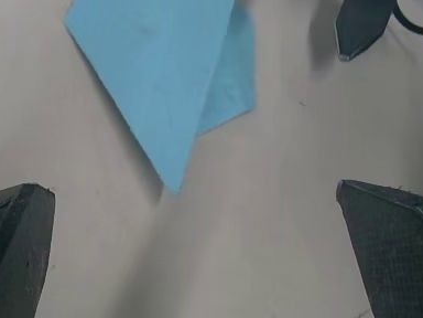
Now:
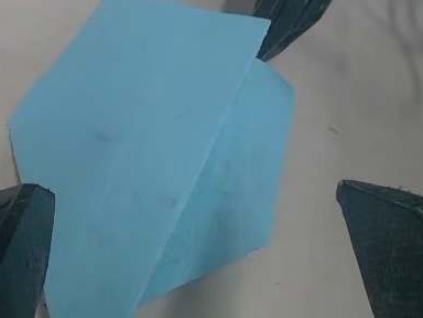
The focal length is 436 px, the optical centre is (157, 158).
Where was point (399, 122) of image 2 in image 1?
[369, 119]
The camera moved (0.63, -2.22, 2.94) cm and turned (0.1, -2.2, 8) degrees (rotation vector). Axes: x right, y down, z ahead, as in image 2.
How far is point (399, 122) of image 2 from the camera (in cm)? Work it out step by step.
Same point in image 1: (369, 119)
Lens distortion: small
Without the rotation = (369, 119) rotated by (-0.1, 2.2, -8) degrees = (382, 88)
Shift in y = 88 - 122 = -34 px
Pixels from centre = 88 - 158 = -70 px
Depth = (focal length · move down - pixels from centre · move ahead) / shift = (436 · (-2.22) - (-70) · 2.94) / (-34) = (-967.92 - (-205.8)) / (-34) = -762.12 / (-34) = 22.4 cm
